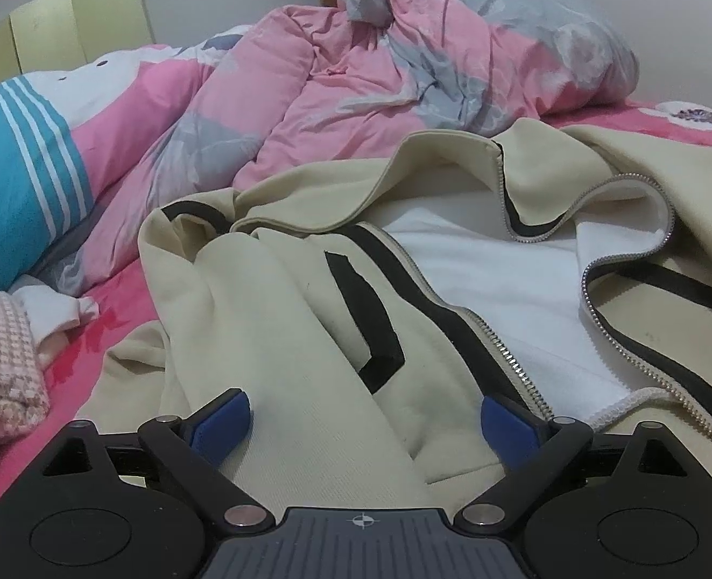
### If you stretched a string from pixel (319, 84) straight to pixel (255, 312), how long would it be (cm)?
Approximately 51.9 centimeters

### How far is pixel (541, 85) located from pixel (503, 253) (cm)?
Approximately 42.8 centimeters

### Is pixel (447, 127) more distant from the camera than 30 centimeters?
Yes

